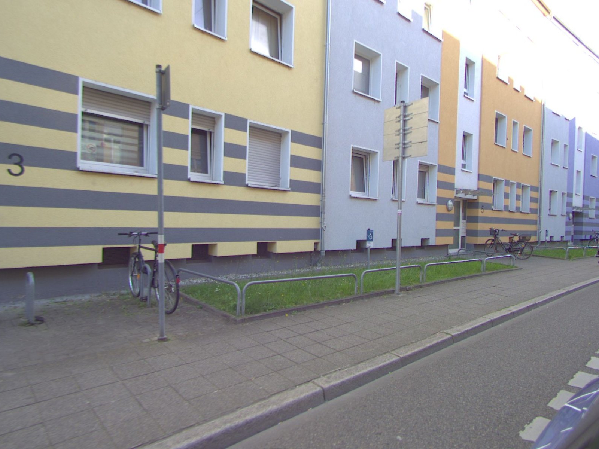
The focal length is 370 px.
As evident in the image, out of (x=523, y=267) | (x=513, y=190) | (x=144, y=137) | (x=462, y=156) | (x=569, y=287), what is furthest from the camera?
(x=513, y=190)

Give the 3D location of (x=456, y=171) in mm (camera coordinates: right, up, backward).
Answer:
(5761, 1878, -14063)

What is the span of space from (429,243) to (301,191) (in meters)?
6.29

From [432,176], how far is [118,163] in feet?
34.9

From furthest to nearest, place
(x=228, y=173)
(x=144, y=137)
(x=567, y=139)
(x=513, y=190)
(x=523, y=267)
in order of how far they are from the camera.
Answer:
(x=567, y=139)
(x=513, y=190)
(x=523, y=267)
(x=228, y=173)
(x=144, y=137)

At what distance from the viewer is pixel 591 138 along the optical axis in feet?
82.2

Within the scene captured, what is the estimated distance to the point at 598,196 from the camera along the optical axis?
26615mm

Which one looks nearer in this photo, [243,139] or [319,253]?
[243,139]

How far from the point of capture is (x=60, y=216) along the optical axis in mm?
5348

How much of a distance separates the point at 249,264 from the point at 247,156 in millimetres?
2250

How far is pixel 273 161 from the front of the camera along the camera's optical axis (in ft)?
28.5

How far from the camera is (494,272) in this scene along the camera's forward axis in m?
10.4

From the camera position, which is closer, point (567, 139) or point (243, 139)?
point (243, 139)

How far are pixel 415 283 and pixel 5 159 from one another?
7347 millimetres

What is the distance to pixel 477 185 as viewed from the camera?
609 inches

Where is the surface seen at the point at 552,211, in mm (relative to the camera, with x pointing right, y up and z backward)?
(13929, 679, -21377)

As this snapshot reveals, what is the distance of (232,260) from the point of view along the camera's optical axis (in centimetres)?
778

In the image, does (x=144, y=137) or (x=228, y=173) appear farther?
(x=228, y=173)

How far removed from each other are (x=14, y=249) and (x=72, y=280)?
3.08 ft

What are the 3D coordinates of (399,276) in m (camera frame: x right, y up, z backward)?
(2.19, -1.11, -8.37)

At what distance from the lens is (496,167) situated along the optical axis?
1649 centimetres

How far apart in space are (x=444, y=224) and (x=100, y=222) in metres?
11.5

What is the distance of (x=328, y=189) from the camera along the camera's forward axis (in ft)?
31.7
